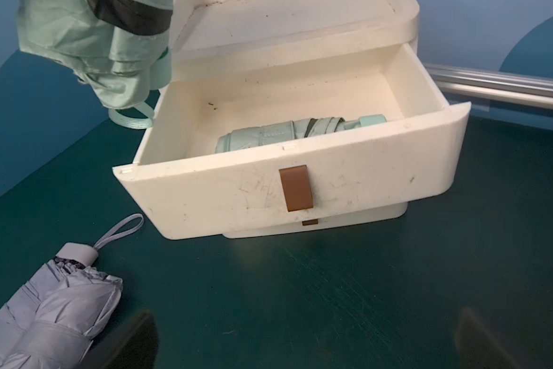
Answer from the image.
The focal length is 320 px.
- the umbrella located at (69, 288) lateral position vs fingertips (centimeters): left by 28
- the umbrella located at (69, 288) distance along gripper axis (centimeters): 21
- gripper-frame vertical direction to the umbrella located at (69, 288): down
